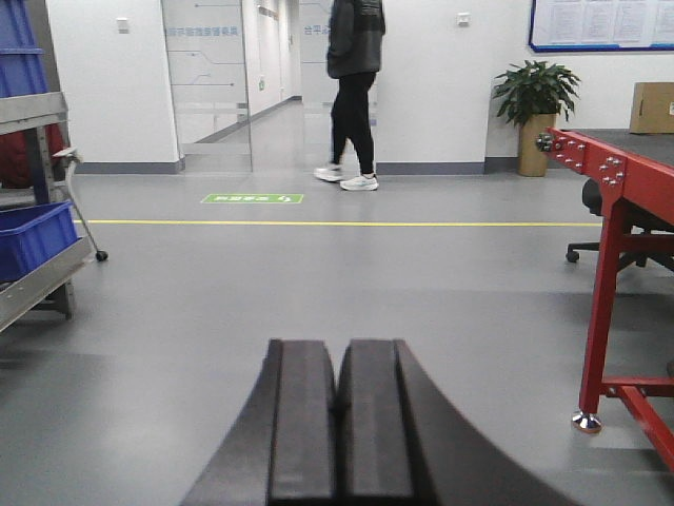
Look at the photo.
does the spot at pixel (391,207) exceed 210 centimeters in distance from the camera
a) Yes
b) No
a
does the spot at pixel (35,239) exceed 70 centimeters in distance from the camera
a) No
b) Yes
b
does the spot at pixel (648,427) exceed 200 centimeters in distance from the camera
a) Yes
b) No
b
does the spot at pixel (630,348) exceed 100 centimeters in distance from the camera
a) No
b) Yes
b
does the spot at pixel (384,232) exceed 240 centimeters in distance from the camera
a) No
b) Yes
b
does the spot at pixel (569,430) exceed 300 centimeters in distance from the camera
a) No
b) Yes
a
